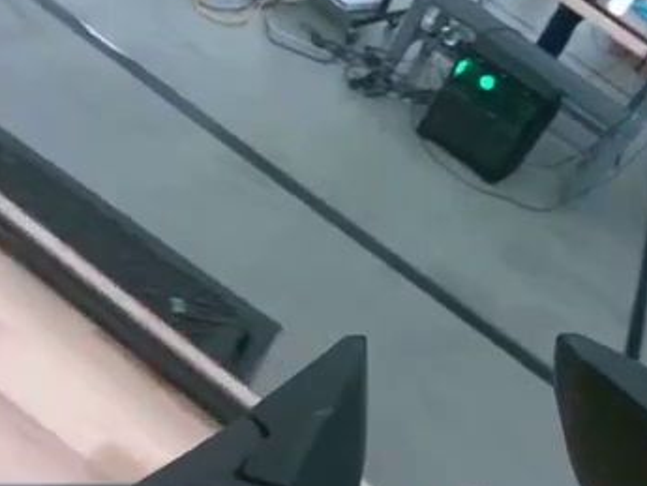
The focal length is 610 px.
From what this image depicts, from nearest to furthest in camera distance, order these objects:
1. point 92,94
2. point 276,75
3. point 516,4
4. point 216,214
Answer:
point 216,214
point 92,94
point 276,75
point 516,4

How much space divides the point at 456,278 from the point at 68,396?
72.98 inches

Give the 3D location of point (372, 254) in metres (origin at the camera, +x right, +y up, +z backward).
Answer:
(0.180, -0.040, -2.163)

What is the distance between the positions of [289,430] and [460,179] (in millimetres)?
2788

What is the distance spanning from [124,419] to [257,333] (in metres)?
0.461

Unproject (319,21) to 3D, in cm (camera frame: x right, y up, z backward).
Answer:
(-0.9, 119.0, -330.7)

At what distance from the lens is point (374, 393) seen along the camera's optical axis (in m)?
1.741

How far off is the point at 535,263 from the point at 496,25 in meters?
1.120

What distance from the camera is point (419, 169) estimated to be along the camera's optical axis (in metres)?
2.680

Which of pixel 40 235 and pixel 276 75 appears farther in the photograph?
pixel 276 75

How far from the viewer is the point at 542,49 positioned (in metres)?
2.746

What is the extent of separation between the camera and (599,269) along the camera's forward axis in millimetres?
2679

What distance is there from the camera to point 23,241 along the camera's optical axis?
1.999 feet

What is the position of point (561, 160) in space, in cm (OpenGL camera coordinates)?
(136.6, 47.4, -334.1)

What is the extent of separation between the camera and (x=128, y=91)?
2304 mm

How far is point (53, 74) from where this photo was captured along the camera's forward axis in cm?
221.9

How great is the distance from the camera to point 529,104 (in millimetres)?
2598

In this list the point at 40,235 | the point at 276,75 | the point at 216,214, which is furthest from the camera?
the point at 276,75

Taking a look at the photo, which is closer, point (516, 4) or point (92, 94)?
point (92, 94)

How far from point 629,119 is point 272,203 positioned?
171.3 centimetres

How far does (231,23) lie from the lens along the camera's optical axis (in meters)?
2.936

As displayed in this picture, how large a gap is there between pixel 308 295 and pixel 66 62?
122.9cm

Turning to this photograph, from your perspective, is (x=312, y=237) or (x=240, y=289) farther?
(x=312, y=237)
